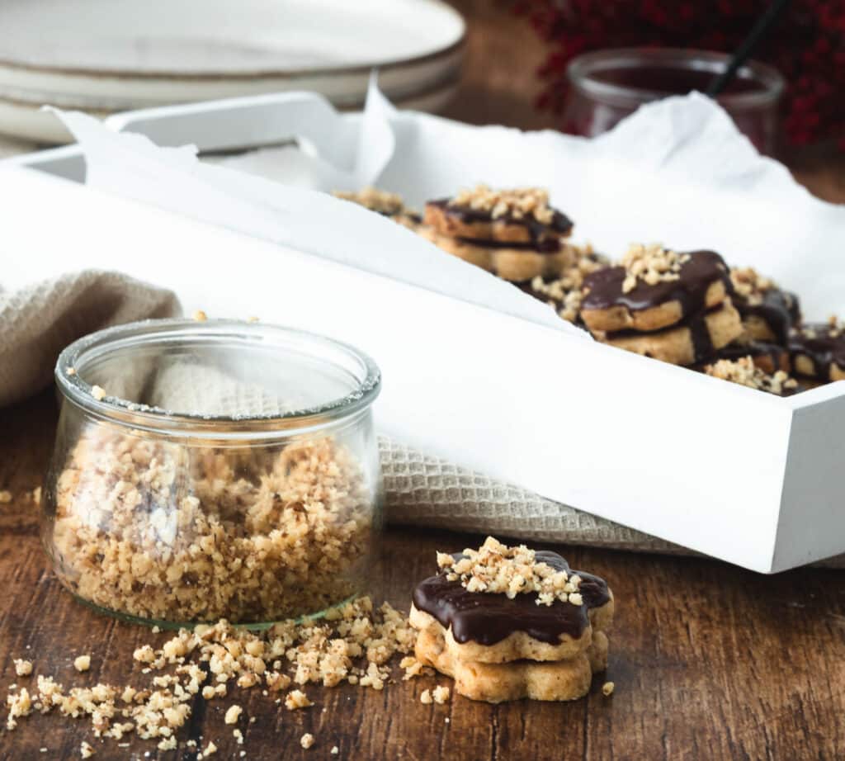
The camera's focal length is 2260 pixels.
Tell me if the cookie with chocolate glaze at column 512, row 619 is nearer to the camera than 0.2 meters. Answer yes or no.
No.
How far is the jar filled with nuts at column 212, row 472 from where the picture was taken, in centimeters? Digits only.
54.1
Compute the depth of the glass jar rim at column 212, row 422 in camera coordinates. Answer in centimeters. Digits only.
53.4
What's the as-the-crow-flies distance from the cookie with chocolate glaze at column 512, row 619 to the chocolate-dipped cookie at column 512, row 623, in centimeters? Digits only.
0.1
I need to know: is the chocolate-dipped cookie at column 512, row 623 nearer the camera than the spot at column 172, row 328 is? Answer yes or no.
Yes.
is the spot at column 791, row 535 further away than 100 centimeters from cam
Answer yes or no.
No.
